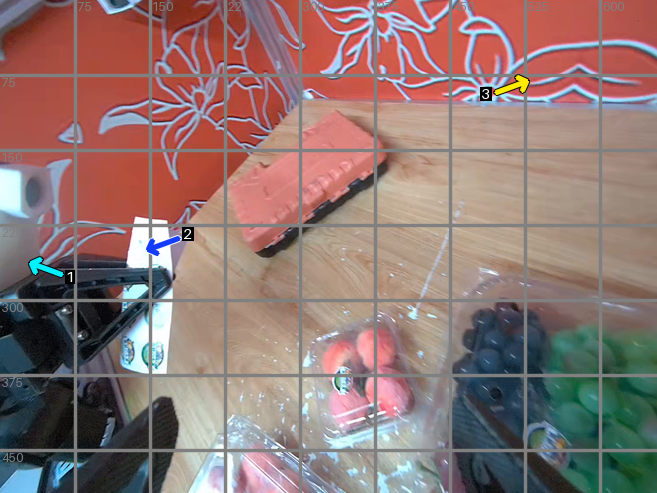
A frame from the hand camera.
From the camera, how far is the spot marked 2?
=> Somewhere near 22.9 centimeters.
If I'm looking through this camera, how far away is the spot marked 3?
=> 47.7 centimeters.
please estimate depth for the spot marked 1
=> Maybe 20.6 centimeters.
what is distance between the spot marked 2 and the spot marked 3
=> Straight line: 57.7 centimeters.
